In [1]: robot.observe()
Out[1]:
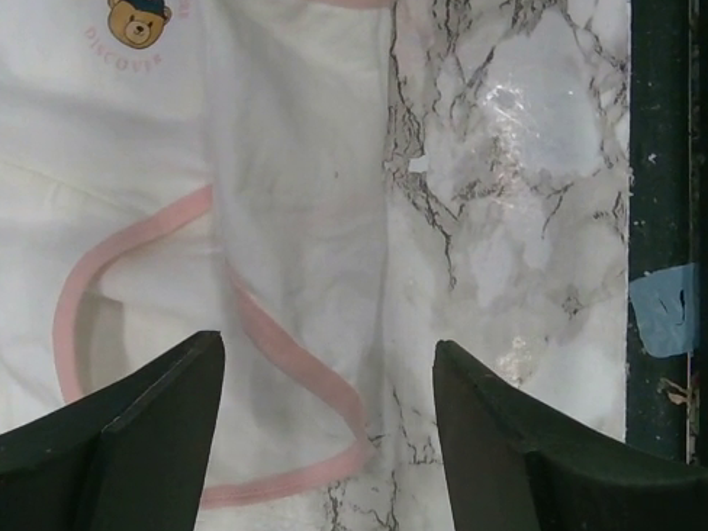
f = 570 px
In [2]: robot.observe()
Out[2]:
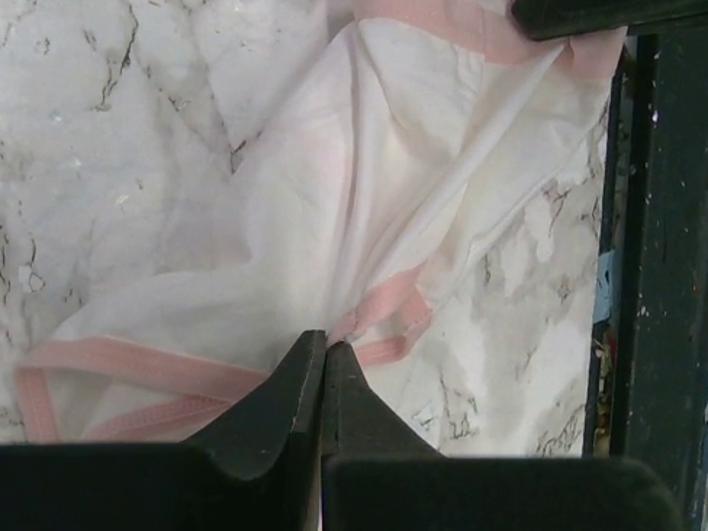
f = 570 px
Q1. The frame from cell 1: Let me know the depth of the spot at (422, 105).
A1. ~20.0 cm

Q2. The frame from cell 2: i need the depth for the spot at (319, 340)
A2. ~13.8 cm

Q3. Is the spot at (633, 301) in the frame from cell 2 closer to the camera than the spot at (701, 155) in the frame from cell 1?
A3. no

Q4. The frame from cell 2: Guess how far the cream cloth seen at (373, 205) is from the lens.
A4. ~15.3 cm

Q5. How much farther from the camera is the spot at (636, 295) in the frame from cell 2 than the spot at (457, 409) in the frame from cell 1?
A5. 15.3 cm

